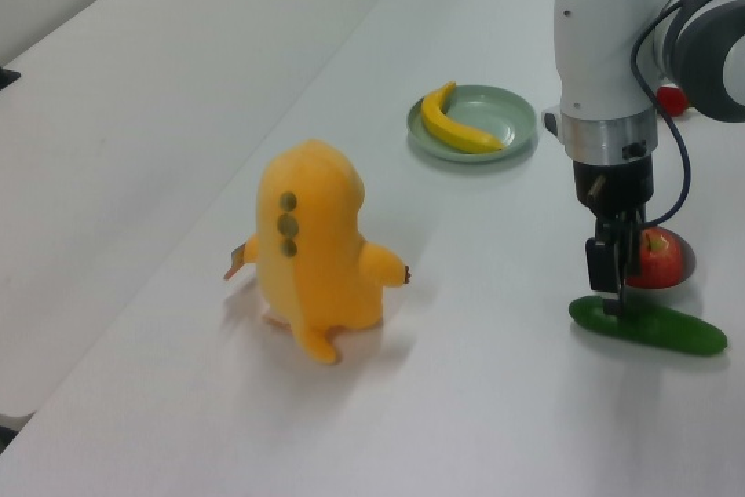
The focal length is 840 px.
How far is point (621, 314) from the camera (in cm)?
85.8
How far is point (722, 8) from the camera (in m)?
0.678
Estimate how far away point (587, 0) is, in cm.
72.3
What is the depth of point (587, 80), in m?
0.753
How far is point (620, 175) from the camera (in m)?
0.792
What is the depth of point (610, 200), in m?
0.806
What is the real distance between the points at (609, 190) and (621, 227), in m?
0.049
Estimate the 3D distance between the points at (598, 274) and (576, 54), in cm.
21.9
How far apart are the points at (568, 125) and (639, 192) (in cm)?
9.4
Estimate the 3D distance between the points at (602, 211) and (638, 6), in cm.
20.3
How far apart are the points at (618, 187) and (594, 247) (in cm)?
6.1
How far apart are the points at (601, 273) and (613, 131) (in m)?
0.144
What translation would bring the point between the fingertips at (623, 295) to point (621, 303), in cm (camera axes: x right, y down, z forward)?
-1.4, 0.2, -4.3
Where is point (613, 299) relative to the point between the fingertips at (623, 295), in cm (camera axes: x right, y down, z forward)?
-2.4, -0.3, -4.9
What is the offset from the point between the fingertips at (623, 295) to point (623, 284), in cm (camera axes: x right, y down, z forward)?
-1.6, -2.0, -5.7
